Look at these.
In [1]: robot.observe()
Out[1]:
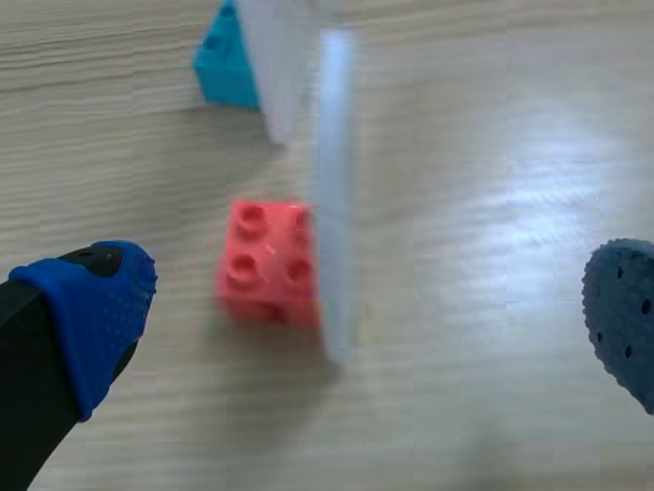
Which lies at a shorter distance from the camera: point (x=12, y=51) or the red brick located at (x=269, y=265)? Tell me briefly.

Should be the red brick located at (x=269, y=265).

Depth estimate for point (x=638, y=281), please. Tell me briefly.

0.10 meters.

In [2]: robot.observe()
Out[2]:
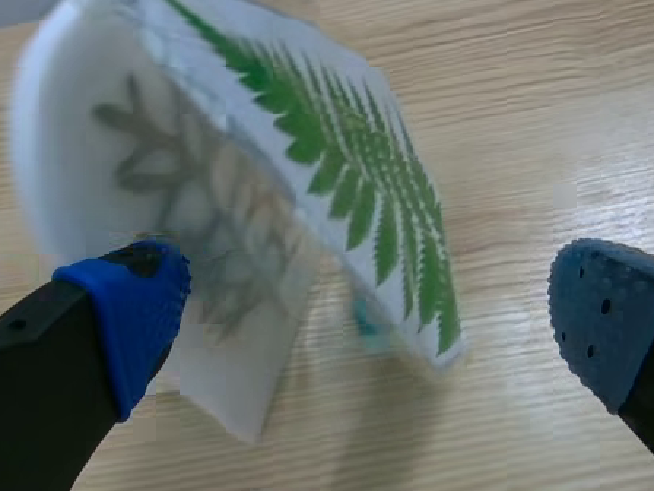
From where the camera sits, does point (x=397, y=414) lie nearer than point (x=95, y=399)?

No

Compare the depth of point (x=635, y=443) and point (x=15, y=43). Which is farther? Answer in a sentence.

Point (x=15, y=43) lies farther out.

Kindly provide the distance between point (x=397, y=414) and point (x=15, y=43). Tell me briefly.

Straight line: 0.34 meters.

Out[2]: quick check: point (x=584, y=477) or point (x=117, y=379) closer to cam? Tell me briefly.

Point (x=117, y=379), it seems.

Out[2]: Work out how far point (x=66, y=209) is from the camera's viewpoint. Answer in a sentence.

It's about 0.12 meters away.

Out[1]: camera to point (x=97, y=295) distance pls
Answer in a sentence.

The depth is 0.10 meters.

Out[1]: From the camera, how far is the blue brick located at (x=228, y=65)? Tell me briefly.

0.21 meters, roughly.

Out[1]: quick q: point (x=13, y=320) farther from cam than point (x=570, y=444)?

No

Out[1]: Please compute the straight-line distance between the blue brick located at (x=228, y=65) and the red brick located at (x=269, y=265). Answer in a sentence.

They're about 0.08 meters apart.

